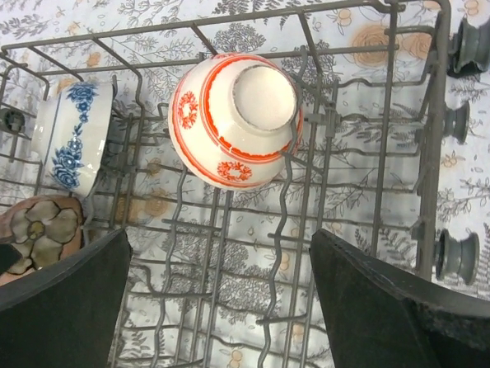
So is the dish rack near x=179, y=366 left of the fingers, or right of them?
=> Confirmed: left.
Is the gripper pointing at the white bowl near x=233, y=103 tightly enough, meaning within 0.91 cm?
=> no
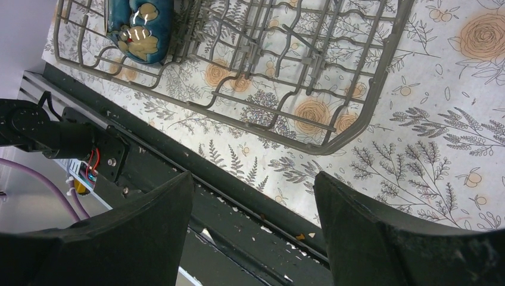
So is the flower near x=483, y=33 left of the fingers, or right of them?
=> Confirmed: right.
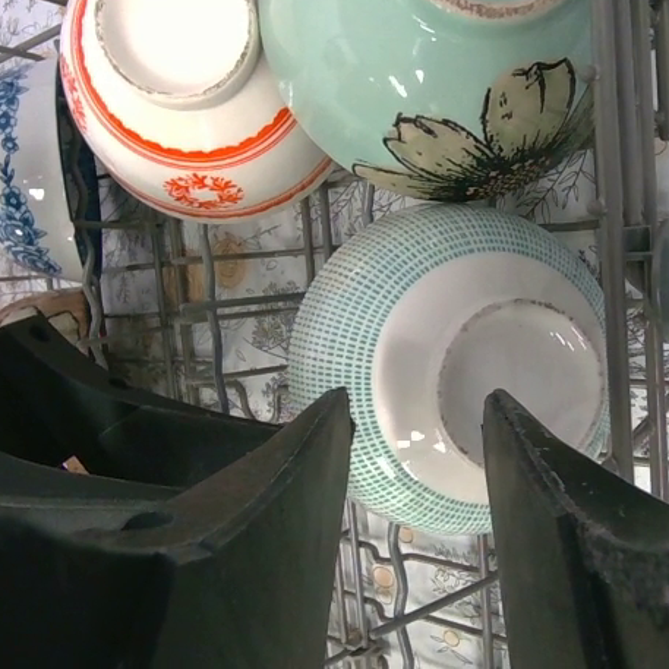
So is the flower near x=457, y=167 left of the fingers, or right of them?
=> Confirmed: right.
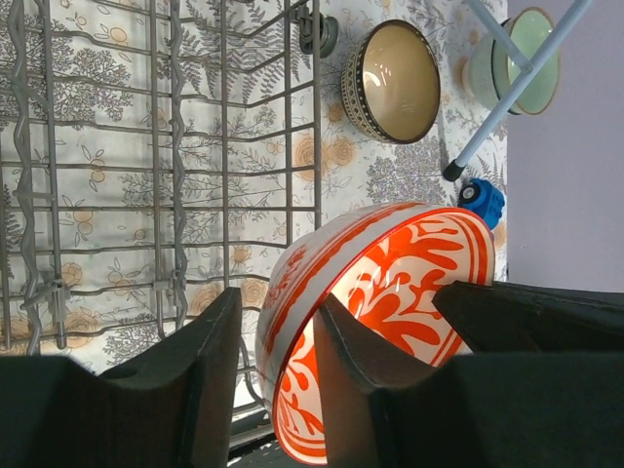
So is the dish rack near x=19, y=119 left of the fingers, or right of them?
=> Confirmed: left.
